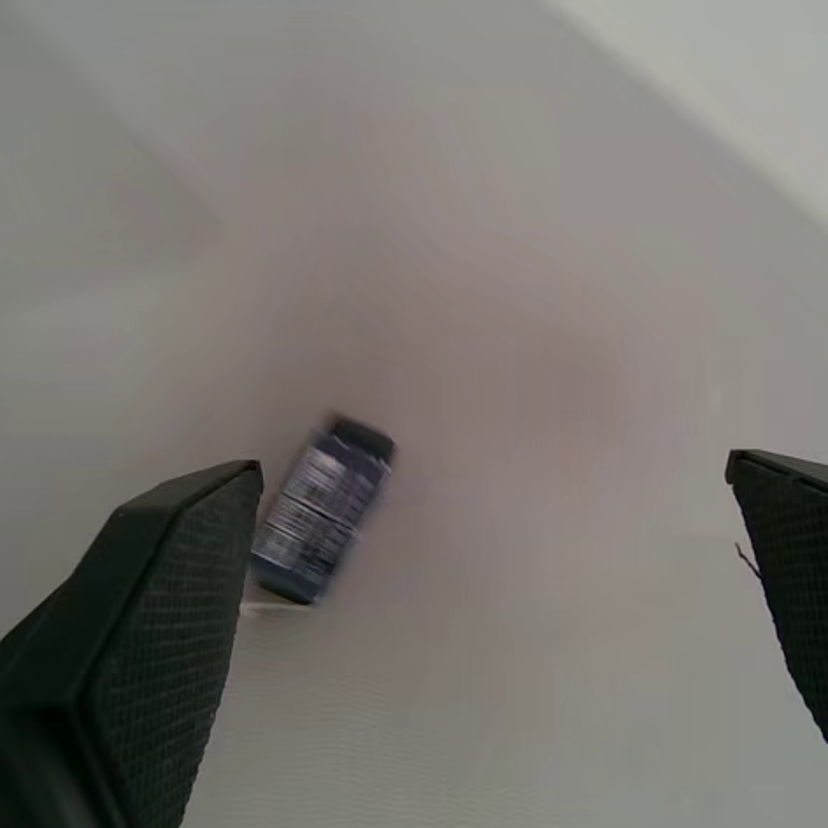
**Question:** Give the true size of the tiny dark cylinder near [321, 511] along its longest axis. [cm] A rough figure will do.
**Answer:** about 3 centimetres

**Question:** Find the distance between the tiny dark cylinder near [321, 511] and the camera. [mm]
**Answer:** about 114 millimetres

